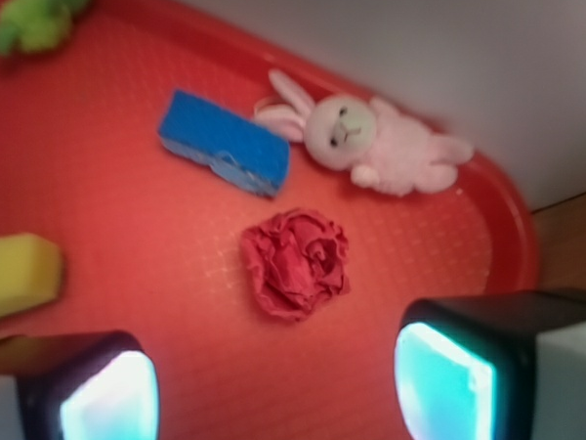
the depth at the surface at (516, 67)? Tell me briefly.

The distance between the lens and the surface at (516, 67) is 13.6 cm.

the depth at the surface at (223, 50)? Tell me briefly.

The distance between the lens and the surface at (223, 50) is 17.7 cm.

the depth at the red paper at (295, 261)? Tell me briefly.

The distance between the lens and the red paper at (295, 261) is 11.9 cm.

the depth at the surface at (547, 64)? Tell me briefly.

The distance between the lens and the surface at (547, 64) is 12.8 cm.

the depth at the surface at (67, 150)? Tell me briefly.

The distance between the lens and the surface at (67, 150) is 15.5 cm.

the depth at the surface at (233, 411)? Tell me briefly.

The distance between the lens and the surface at (233, 411) is 14.0 cm.

